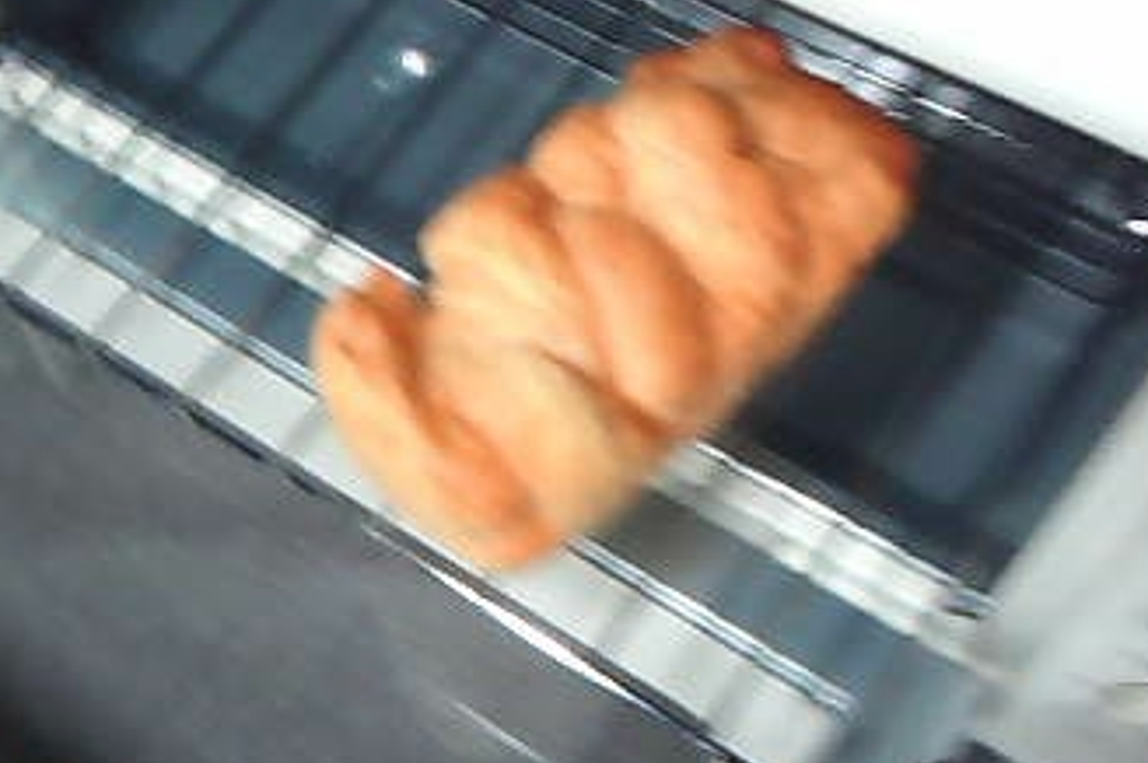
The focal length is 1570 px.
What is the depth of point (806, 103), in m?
0.264
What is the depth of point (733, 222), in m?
0.251
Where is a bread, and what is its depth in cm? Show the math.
Position in the image: (628, 274)
Opposite edges: (383, 484), (840, 93)
Span in pixels = sqrt((840 - 383)^2 + (484 - 93)^2) = 601 px
Actual span ≈ 10.2 cm
Distance from the camera = focal length * actual span / span in pixels = 1570 * 10.2 / 601 = 26.6 cm
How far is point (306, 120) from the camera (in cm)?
40.6
